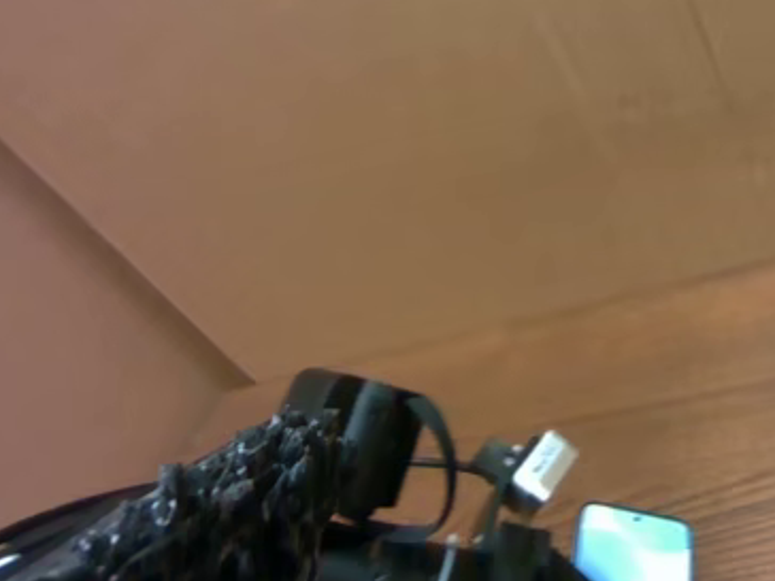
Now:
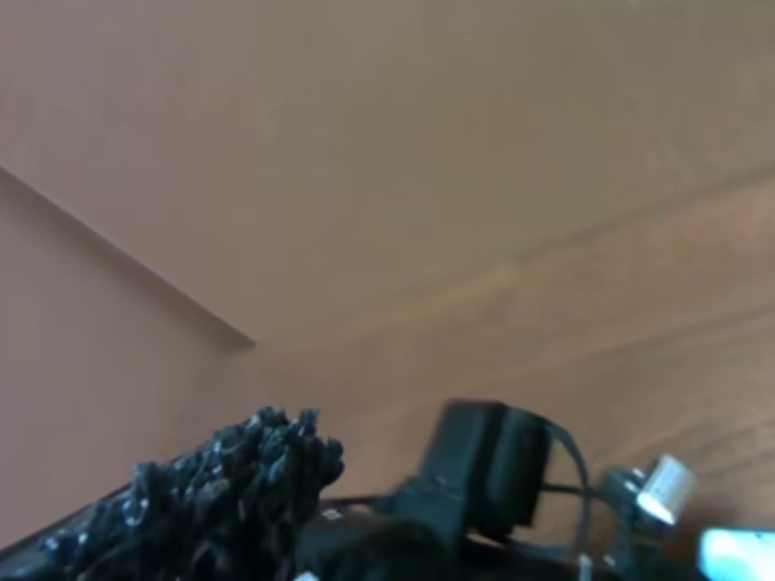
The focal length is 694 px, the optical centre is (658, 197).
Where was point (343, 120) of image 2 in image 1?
[370, 187]
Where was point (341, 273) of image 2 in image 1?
[345, 324]
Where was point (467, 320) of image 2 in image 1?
[454, 378]
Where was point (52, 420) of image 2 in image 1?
[60, 434]
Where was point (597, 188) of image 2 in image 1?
[585, 269]
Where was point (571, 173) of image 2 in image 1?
[563, 254]
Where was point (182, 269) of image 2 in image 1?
[201, 305]
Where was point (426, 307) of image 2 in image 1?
[419, 363]
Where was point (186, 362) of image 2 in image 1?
[188, 394]
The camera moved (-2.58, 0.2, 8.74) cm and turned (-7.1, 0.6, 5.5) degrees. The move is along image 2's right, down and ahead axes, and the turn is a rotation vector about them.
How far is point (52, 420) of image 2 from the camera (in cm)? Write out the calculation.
Match in image 1: (60, 434)
Lens distortion: too large to triangulate
Depth by eye ~ 78.7 cm
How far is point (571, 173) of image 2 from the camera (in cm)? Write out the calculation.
Match in image 1: (563, 254)
Lens distortion: small
Without the rotation = (563, 254) rotated by (7.1, -0.6, -5.5) degrees = (558, 177)
Shift in x = 558 - 571 = -13 px
Pixels from centre = 558 - 658 = -100 px
Depth = (focal length * move right - pixels from centre * move ahead) / shift = (694 * (-2.58) - (-100) * 8.74) / (-13) = (-1790.52 - (-874)) / (-13) = -916.52 / (-13) = 70.5 cm
